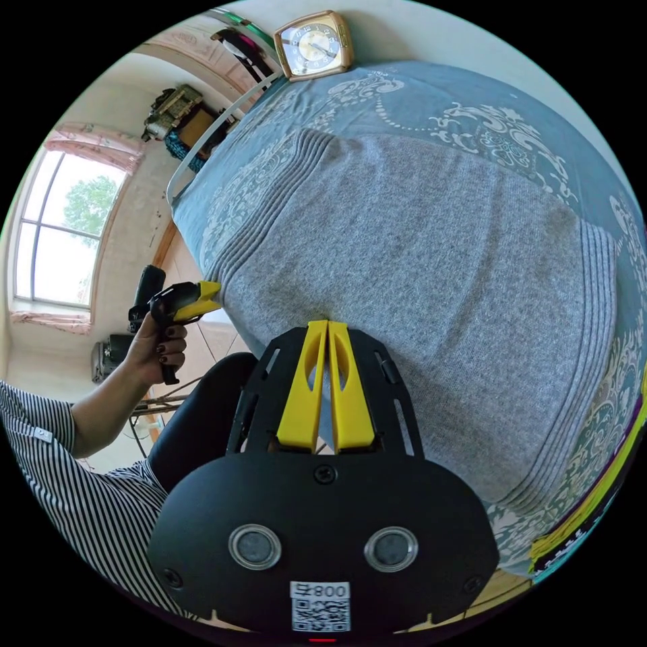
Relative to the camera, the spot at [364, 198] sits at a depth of 225 millimetres.
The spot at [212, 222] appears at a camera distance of 465 millimetres.
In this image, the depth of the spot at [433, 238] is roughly 180 millimetres.
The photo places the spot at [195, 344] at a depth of 1606 millimetres.
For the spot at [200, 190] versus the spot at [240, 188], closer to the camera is the spot at [240, 188].
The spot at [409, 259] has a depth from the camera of 186 millimetres.
